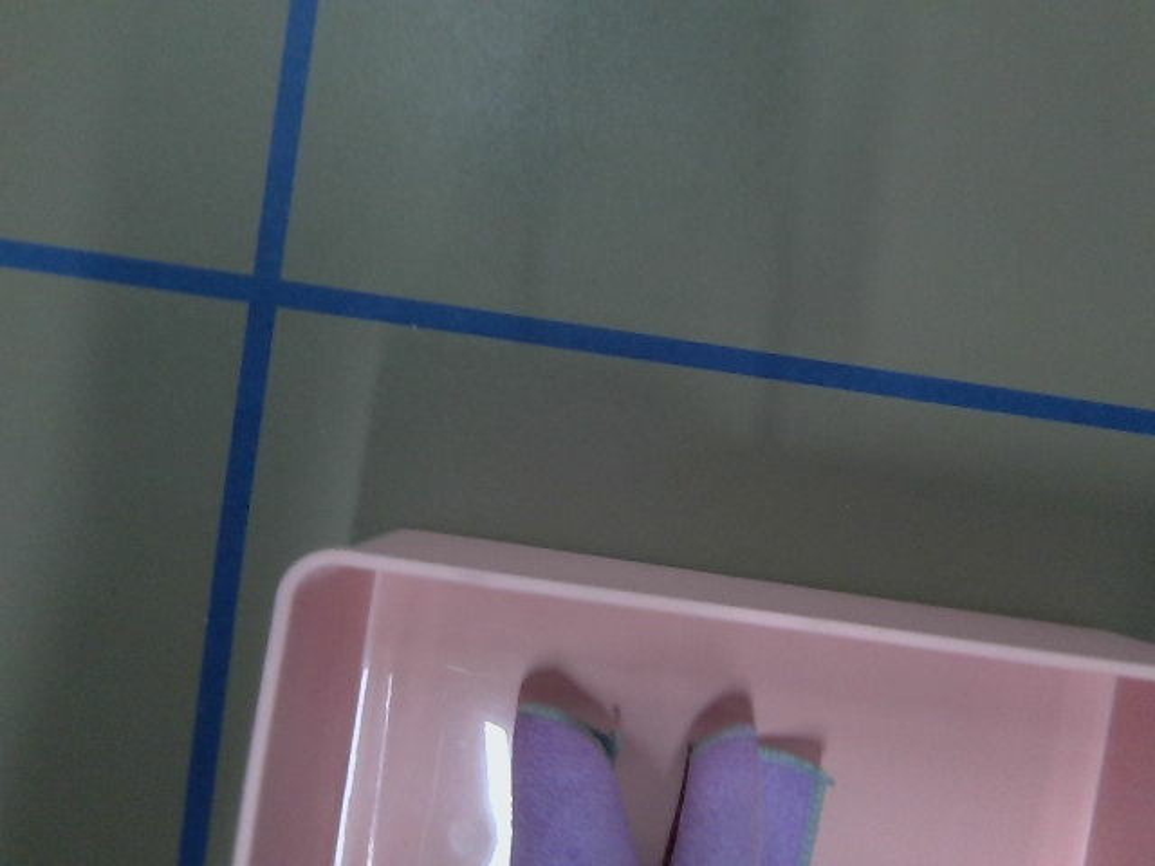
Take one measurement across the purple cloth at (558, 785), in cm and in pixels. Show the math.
Real size ≈ 3.7 cm
Edges: (513, 785), (618, 785)
Size in pixels = 618 − 513 = 105 px
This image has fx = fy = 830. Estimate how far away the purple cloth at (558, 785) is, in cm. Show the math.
Depth = focal length × real size ÷ size in pixels = 830 × 3.7 ÷ 105 = 29.2 cm
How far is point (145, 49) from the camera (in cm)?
30.4
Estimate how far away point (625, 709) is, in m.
0.321
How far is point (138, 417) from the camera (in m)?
0.308
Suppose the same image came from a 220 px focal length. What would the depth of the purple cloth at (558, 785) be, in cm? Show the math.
Depth = focal length × real size ÷ size in pixels = 220 × 3.7 ÷ 105 = 7.8 cm
